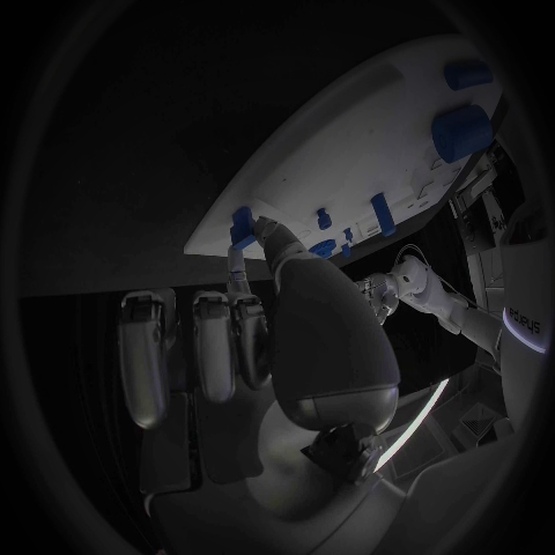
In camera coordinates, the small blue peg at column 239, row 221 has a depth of 0.125 metres.
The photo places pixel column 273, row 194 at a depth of 0.111 metres.
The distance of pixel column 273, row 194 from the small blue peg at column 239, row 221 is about 0.034 metres.
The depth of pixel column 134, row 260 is 0.150 metres.
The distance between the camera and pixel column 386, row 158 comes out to 0.096 metres.
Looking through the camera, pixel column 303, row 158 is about 0.087 metres away.
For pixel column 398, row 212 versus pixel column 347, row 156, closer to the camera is pixel column 347, row 156.
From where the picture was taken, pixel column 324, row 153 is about 0.085 metres away.
